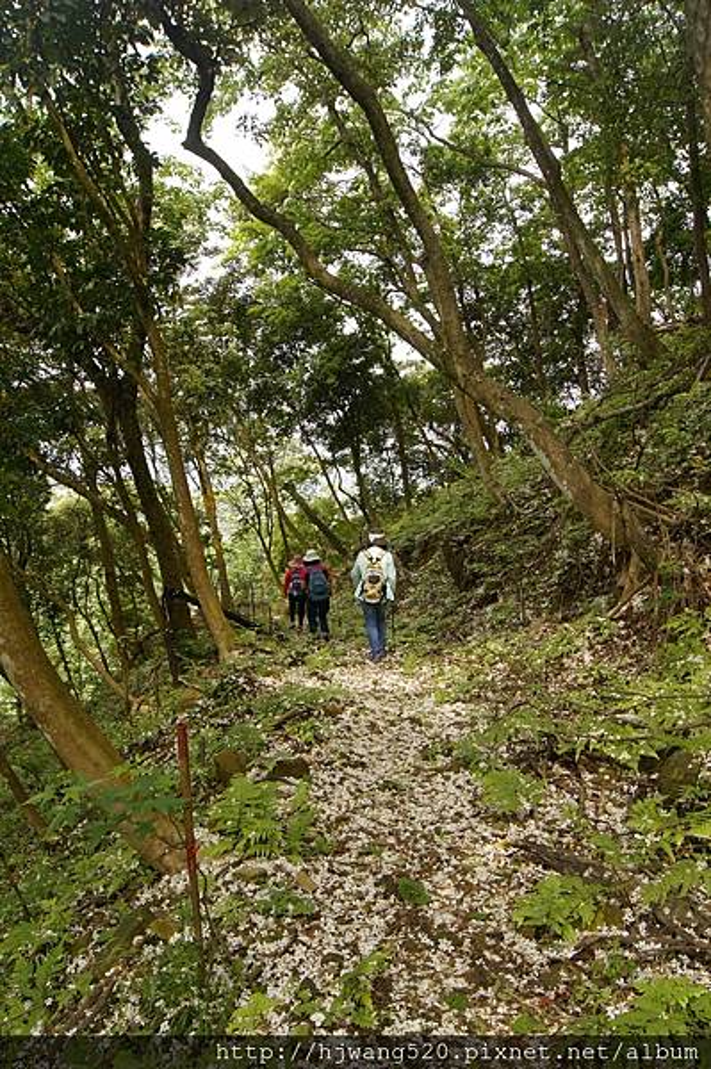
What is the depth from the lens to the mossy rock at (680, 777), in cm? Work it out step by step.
Opposite edges: (676, 750), (676, 798)
Physical size across the line of sight ≈ 32.7 cm
Size in pixels = 798 − 750 = 48 px
Focal length ≈ 700 px
Depth = focal length × physical size ÷ size in pixels = 700 × 32.7 ÷ 48 = 476.9 cm
